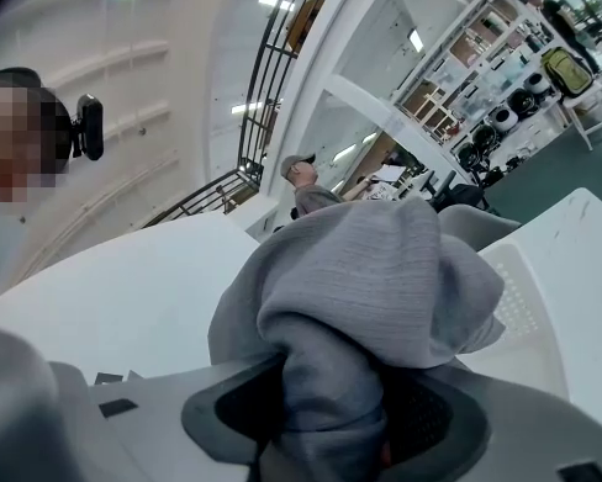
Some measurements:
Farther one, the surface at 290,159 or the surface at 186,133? That would be the surface at 186,133.
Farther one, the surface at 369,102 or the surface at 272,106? That would be the surface at 272,106.
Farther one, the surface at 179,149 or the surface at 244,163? That would be the surface at 179,149.
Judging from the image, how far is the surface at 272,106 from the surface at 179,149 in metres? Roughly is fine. Somewhere around 3.6 meters.
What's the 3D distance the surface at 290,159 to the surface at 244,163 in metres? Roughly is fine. Approximately 3.4 meters.
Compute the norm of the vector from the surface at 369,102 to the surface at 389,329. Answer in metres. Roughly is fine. It comes to 2.6 meters.
